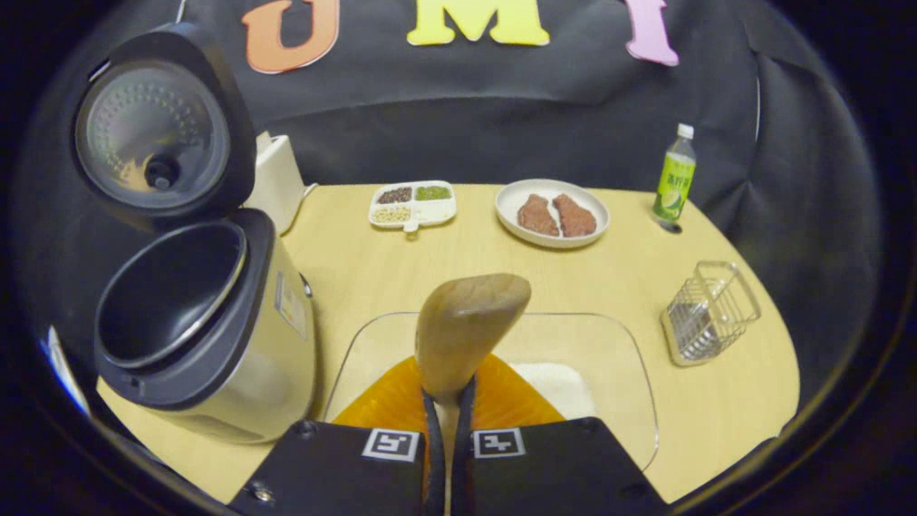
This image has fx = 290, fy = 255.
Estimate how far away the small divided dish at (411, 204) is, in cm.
55.6
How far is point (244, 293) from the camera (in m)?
0.180
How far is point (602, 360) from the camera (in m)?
0.258
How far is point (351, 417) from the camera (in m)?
0.080
